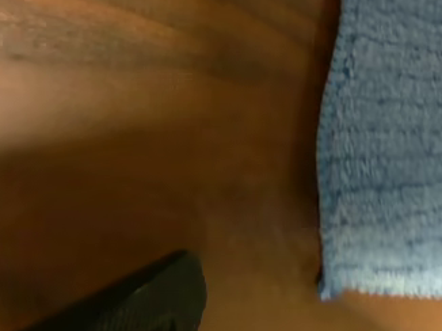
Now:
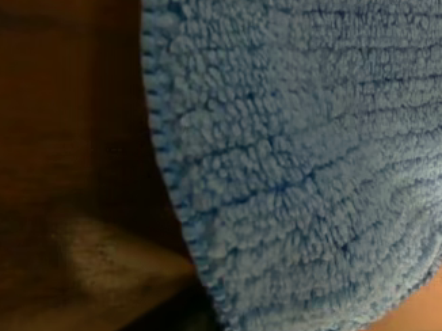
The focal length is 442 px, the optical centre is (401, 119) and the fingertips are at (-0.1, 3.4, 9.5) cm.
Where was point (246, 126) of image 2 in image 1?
[367, 147]
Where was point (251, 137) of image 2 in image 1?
[368, 154]
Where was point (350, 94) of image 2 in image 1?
out of view
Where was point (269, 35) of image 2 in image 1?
[395, 94]
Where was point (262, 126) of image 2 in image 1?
[375, 149]
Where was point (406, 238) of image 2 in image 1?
out of view
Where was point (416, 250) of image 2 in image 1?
out of view
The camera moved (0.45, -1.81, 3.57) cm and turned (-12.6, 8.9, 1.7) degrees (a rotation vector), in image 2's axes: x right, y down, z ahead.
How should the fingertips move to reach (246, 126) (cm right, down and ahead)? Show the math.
In image 1: (367, 147)
Lens distortion: small
Corrected for the turn = (367, 147) rotated by (12.6, -8.9, -1.7) degrees = (295, 51)
Shift in y = 51 - 126 = -75 px
Pixels from centre = 51 - 119 = -68 px
Depth = (focal length × move down - pixels from centre × move ahead) / shift = (442 × (-1.81) - (-68) × 3.57) / (-75) = (-800.02 - (-242.76)) / (-75) = -557.26 / (-75) = 7.4 cm
Right of the camera = (x - centre x) × depth / focal length = (246 - 401) × 7.4 / 442 = -2.6 cm
Down from the camera = (y - centre y) × depth / focal length = (126 - 119) × 7.4 / 442 = 0.1 cm
Offset = (right, down, depth) - fingertips = (-2.6, 0.1, 7.4) - (-0.1, 3.4, 9.5) = (-2.5, -3.3, -2.1) cm
Would closing now pinch that exact spot? no
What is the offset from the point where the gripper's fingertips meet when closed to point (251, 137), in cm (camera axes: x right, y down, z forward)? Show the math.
In image 1: (368, 154)
Lens distortion: small
Corrected for the turn = (368, 154) rotated by (12.6, -8.9, -1.7) degrees = (296, 58)
Shift in y = 58 - 137 = -79 px
Pixels from centre = 58 - 119 = -61 px
Depth = (focal length × move down - pixels from centre × move ahead) / shift = (442 × (-1.81) - (-61) × 3.57) / (-79) = (-800.02 - (-217.77)) / (-79) = -582.25 / (-79) = 7.4 cm
Right of the camera = (x - centre x) × depth / focal length = (251 - 401) × 7.4 / 442 = -2.5 cm
Down from the camera = (y - centre y) × depth / focal length = (137 - 119) × 7.4 / 442 = 0.3 cm
Offset = (right, down, depth) - fingertips = (-2.5, 0.3, 7.4) - (-0.1, 3.4, 9.5) = (-2.4, -3.1, -2.1) cm
Would closing now pinch that exact spot? no
